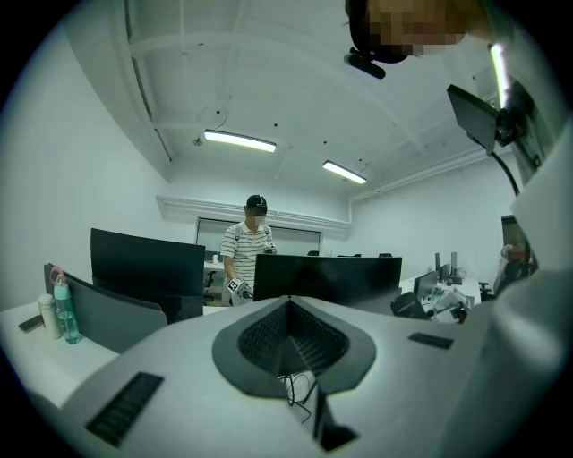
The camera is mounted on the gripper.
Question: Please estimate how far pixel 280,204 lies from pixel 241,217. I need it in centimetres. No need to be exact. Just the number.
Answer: 107

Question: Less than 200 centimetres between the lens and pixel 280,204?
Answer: no

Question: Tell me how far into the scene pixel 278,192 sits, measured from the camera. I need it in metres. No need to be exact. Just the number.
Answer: 3.50

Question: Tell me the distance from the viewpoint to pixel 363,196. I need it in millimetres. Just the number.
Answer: 3521

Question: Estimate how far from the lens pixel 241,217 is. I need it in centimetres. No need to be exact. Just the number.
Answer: 328

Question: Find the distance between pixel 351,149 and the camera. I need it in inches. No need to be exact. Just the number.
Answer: 102

